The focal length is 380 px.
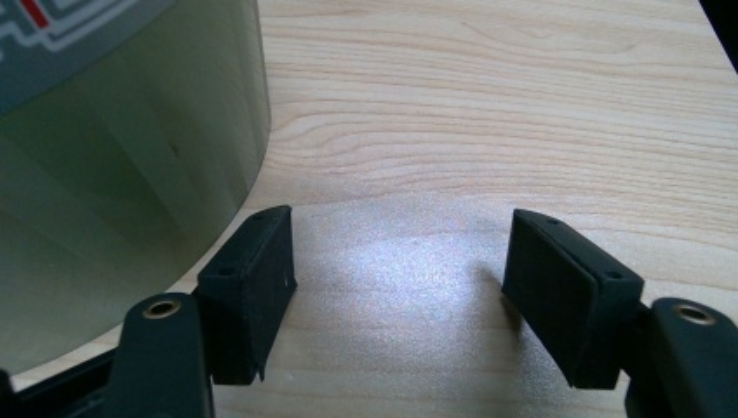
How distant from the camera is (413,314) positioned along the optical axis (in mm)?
108

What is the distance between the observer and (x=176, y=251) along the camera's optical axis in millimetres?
100

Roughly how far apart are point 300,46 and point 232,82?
0.270ft

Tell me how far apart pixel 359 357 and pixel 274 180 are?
6.4cm

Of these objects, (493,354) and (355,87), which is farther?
(355,87)

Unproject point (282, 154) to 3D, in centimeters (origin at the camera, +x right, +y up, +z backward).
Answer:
(-3.0, 1.9, -13.4)

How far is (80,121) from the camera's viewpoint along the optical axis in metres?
0.06

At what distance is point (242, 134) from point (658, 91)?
0.17 metres

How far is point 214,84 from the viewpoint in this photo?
0.274ft

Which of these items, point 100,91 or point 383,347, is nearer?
point 100,91

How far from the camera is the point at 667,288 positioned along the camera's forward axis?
115 millimetres

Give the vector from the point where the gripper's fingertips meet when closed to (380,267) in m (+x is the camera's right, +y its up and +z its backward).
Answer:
(-0.005, -0.011, -0.002)

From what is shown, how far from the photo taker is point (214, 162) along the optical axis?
0.10 metres

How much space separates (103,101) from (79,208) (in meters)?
0.02

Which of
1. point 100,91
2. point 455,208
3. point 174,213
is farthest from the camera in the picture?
point 455,208

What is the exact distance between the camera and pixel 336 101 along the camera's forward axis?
147 millimetres

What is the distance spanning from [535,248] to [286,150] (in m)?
0.09

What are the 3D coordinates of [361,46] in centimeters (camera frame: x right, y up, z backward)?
(-0.3, 7.1, -16.4)

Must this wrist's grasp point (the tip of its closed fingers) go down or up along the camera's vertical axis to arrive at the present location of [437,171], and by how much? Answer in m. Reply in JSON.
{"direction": "up", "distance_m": 0.020}

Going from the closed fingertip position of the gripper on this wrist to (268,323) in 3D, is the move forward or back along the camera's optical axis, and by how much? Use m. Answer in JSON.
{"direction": "back", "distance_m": 0.036}

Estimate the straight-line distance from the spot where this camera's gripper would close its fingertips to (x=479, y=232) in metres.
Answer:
0.03

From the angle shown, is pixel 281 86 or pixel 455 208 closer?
pixel 455 208

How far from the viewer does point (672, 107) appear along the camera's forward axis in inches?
6.02

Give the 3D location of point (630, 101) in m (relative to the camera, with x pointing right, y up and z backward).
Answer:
(0.107, 0.044, -0.154)

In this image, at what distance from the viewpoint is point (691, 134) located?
0.478 ft

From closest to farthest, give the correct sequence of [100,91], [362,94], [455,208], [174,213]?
1. [100,91]
2. [174,213]
3. [455,208]
4. [362,94]

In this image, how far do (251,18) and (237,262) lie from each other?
2.52 inches
